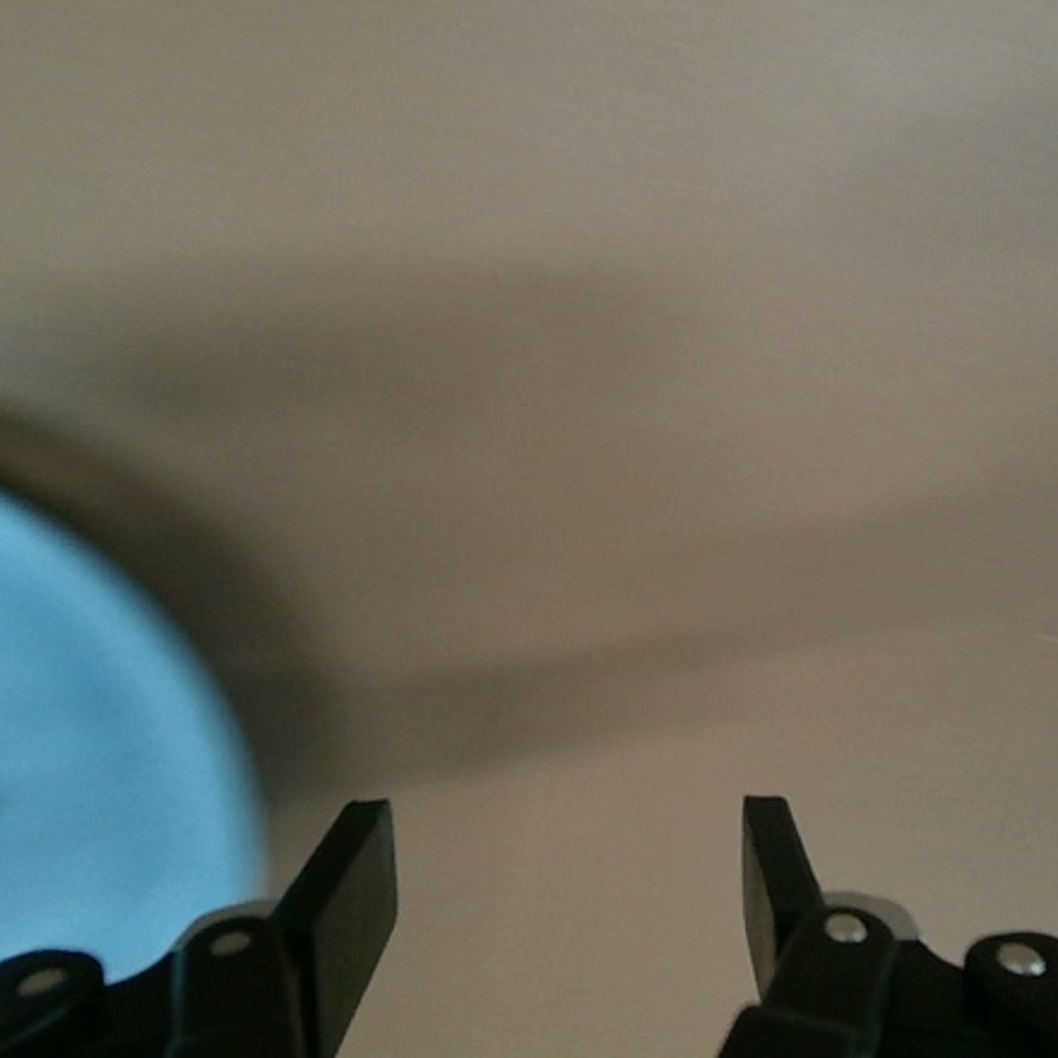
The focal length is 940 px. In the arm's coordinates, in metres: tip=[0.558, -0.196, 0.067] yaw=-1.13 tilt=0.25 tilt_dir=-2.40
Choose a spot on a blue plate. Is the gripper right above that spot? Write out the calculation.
Blue plate: pixel (56, 794)
Where the gripper would land: (563, 641)
Offset right in the picture ~ -0.128 m
Offset up in the picture ~ -0.032 m
Picture right, in the arm's axes = (cos(yaw), sin(yaw)) = (cos(-1.13), sin(-1.13)) = (0.427, -0.904)
Picture up, in the arm's axes = (-sin(yaw), cos(yaw)) = (0.904, 0.427)
Move = offset right * picture right + offset up * picture up = -0.128 * (0.427, -0.904) + (-0.032) * (0.904, 0.427) = (-0.084, 0.102) m
Target = tip + move = (0.558, -0.196) + (-0.084, 0.102) = (0.474, -0.094) m
Length of the move = sqrt((-0.084)**2 + 0.102**2) = 0.132 m
Lined up (within 0.02 m)? 0.132 >= 0.02, so no
